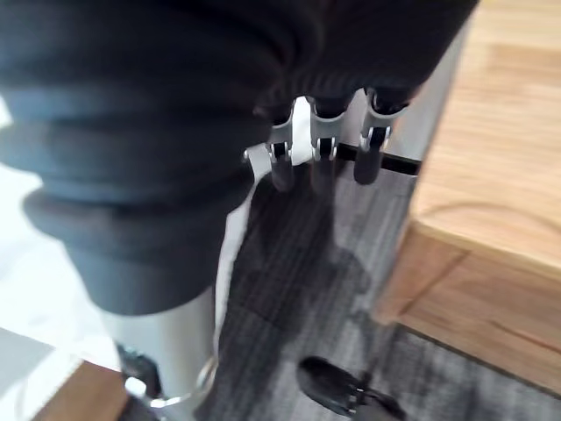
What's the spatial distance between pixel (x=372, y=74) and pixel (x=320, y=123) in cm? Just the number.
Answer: 6.8
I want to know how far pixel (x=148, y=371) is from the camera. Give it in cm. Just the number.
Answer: 7.5
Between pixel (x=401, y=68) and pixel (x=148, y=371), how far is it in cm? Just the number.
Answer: 10.8
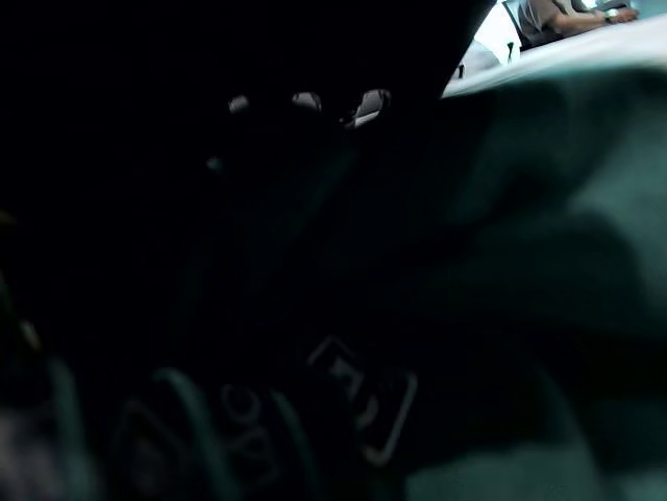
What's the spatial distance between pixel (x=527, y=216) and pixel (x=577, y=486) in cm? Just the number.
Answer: 3.9
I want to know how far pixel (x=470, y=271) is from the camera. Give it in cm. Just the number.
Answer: 5.6
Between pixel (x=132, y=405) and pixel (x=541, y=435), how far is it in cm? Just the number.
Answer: 5.4
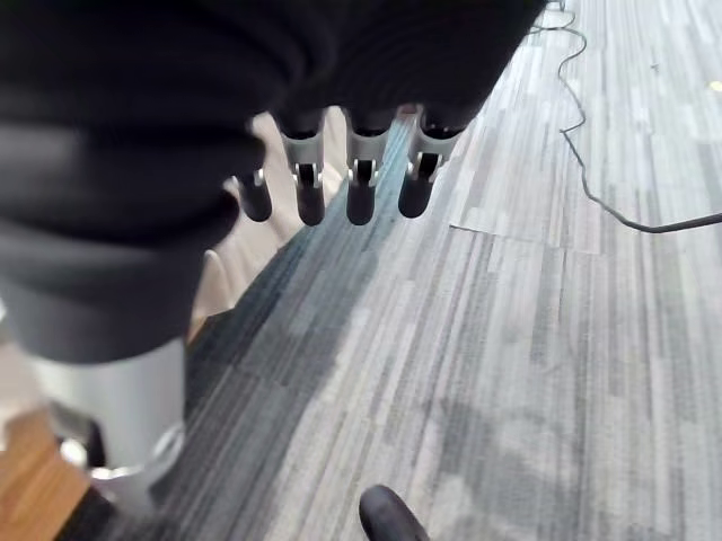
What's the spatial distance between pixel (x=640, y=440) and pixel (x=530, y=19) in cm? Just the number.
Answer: 65.8
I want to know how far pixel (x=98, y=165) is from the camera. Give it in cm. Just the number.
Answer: 4.4
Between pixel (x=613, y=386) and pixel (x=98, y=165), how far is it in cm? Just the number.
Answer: 71.2
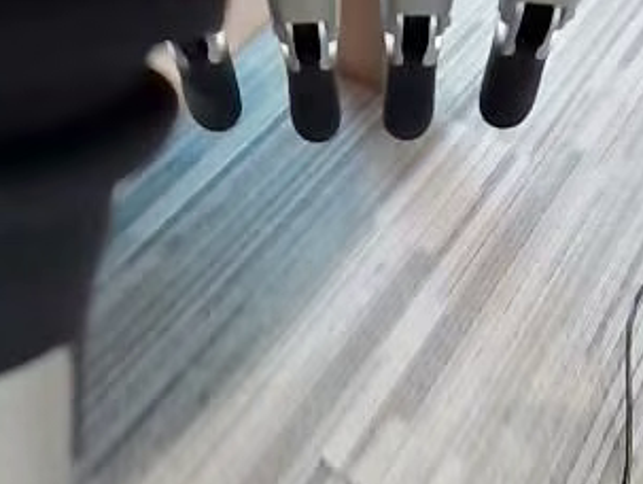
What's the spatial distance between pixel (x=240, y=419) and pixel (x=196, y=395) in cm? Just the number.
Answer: 5.2
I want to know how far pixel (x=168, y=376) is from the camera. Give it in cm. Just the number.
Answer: 69.2
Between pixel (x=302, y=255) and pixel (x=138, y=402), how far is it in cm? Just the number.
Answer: 23.0
